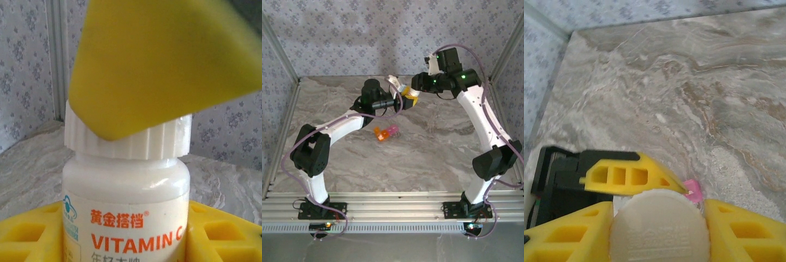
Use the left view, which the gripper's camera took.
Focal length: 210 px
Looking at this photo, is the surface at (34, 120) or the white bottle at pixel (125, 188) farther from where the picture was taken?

surface at (34, 120)

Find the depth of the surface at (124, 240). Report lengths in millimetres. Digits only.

58

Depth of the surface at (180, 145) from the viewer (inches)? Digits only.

2.5

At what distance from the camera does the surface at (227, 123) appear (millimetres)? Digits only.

612

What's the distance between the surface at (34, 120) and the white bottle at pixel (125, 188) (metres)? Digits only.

0.639

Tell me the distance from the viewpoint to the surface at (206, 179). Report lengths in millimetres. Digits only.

523

